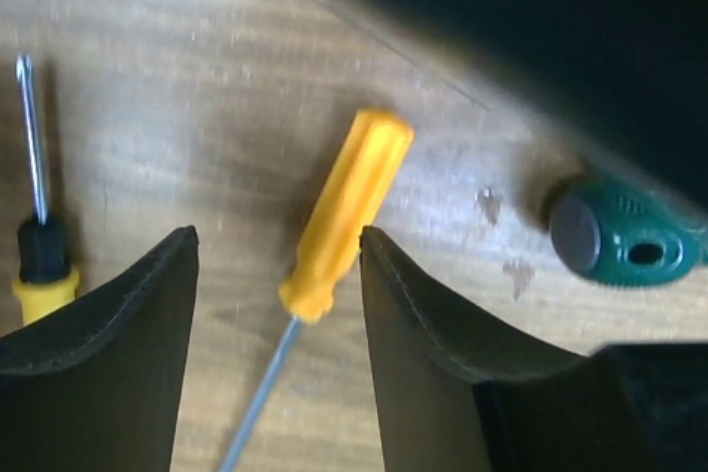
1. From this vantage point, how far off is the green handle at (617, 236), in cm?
Roughly 15.5 centimeters.
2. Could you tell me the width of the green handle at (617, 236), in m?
Looks like 0.027 meters.
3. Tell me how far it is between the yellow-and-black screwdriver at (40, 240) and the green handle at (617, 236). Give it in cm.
It comes to 16.2 centimeters.
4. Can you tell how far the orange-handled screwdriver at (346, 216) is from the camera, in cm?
Roughly 16.8 centimeters from the viewpoint.
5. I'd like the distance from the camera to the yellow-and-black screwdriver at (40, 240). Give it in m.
Close to 0.171 meters.
